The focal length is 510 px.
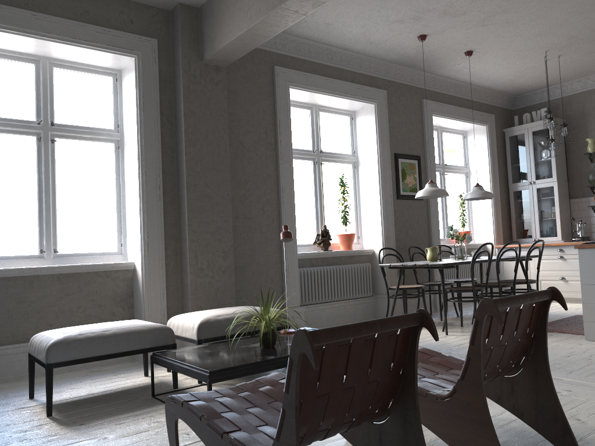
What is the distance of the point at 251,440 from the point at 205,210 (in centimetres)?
338

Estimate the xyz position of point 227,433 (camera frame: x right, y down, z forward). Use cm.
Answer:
(-31, 70, 171)

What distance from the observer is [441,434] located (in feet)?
6.77

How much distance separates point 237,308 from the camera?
4.27 metres

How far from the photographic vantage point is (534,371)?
227 centimetres

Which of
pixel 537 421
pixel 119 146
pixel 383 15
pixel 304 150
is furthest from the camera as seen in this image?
pixel 304 150

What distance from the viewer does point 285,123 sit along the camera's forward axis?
570cm

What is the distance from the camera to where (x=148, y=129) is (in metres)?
4.72

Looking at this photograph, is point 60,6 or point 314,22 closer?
point 60,6

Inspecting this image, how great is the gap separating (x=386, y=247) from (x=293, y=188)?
1.59 metres

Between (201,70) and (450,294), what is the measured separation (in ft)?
15.9

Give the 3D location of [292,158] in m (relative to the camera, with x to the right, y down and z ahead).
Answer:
(-0.30, -0.72, 5.73)

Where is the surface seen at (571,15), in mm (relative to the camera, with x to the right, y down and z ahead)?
(2701, -2229, 5522)

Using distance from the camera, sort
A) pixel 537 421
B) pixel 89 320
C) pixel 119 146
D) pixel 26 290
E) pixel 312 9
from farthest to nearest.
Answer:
pixel 119 146, pixel 89 320, pixel 26 290, pixel 312 9, pixel 537 421

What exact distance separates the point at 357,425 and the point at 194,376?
57.9 inches

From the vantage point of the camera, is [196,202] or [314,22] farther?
[314,22]

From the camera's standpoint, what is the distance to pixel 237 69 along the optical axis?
5396 mm

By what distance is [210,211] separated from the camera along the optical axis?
4.86 m

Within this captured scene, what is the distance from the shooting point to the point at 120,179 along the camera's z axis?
4932 mm

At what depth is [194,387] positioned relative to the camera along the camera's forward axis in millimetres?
3622

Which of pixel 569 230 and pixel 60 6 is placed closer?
pixel 60 6

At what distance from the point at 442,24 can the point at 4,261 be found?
4844 millimetres

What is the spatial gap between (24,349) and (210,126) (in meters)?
2.48
